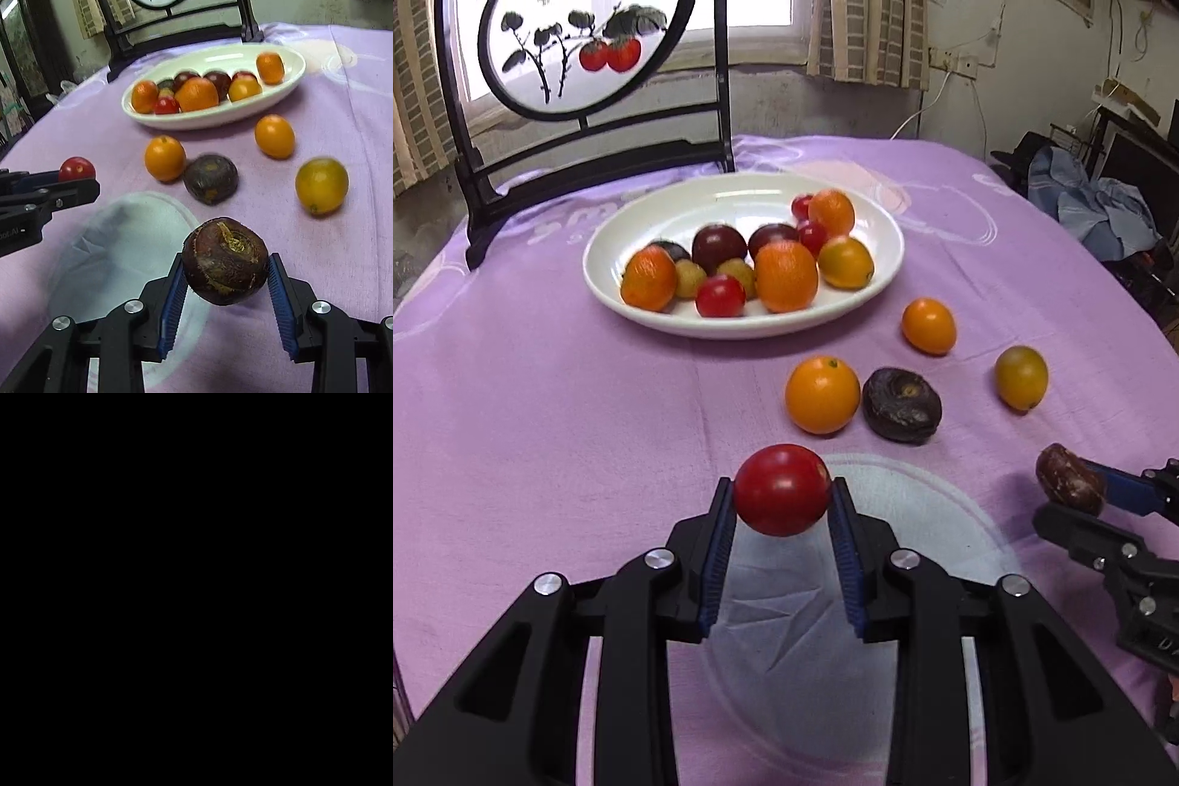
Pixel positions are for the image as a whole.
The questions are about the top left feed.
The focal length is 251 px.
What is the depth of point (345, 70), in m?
0.29
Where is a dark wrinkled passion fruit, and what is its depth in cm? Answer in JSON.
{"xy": [226, 260], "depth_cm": 10.3}
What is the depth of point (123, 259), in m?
0.18
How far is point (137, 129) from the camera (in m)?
0.30
